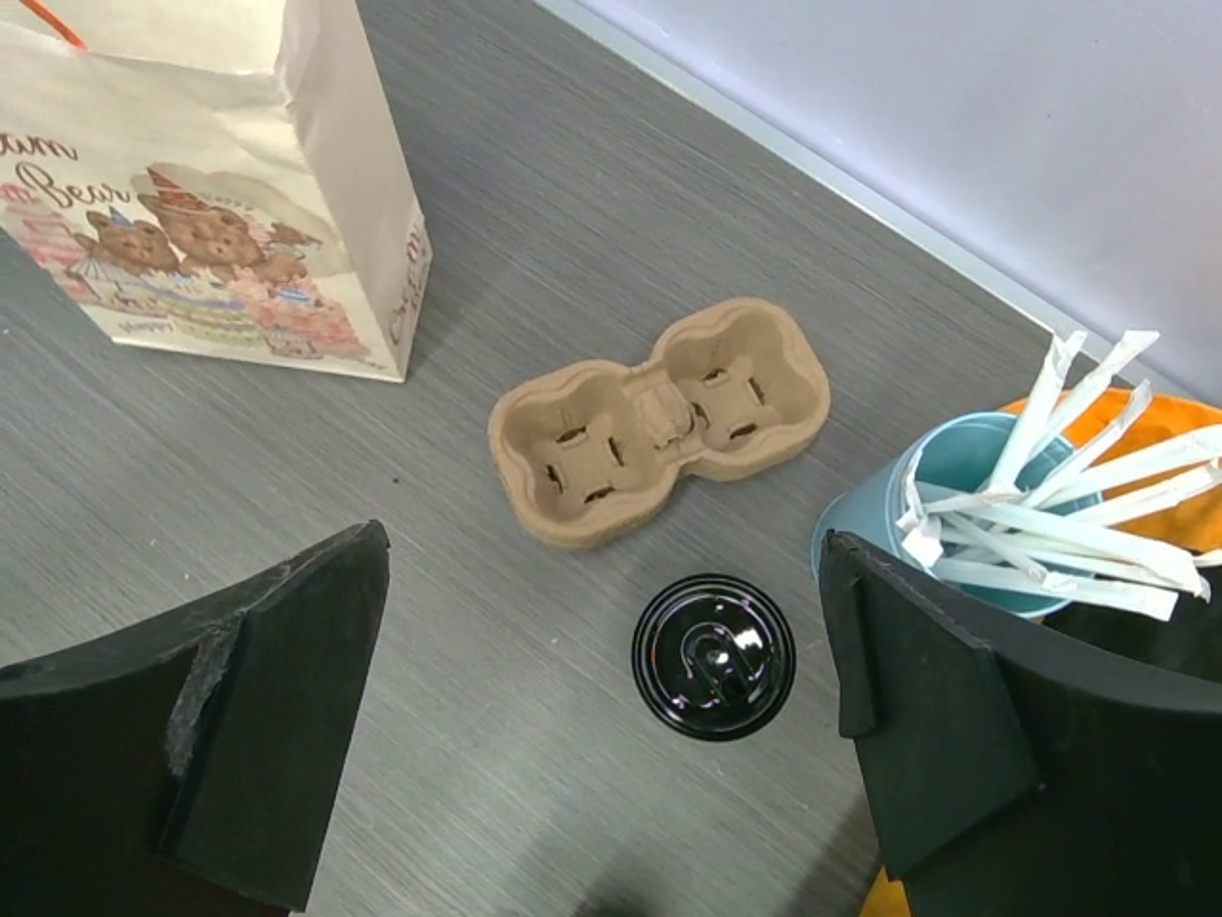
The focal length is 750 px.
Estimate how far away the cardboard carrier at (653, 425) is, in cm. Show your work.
Physical size: about 21.4 cm
Edges: (505, 486), (816, 359)
Apparent size = sqrt((816 - 505)^2 + (486 - 359)^2) = 336 px
Distance from the camera = focal length * physical size / apparent size = 750 * 21.4 / 336 = 47.8 cm
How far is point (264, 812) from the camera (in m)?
0.098
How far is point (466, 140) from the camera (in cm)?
60.4
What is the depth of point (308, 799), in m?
0.112
